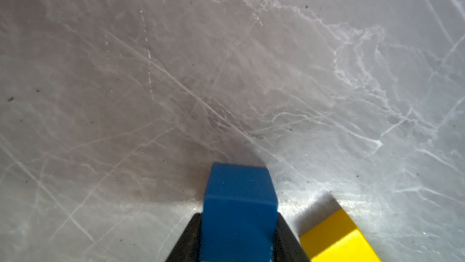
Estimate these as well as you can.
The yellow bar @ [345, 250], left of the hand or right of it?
Right
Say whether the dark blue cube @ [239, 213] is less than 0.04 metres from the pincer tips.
Yes
